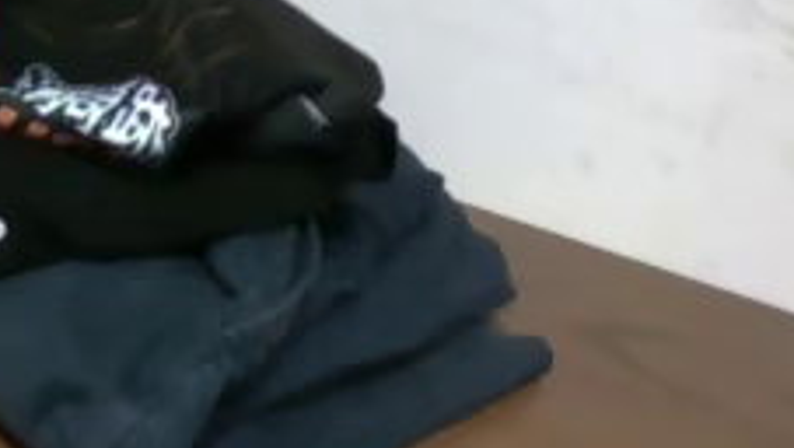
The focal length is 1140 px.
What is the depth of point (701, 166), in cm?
58.7
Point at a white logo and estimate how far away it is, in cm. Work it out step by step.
Location: (117, 117)
Edges: (14, 84), (176, 128)
Apparent span = sqrt((176 - 14)**2 + (128 - 84)**2) = 168 px
Physical span ~ 5.0 cm
Distance from the camera = focal length * physical span / apparent span = 1140 * 5.0 / 168 = 33.9 cm
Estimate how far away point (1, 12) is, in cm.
35.8
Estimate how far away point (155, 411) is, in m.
0.317
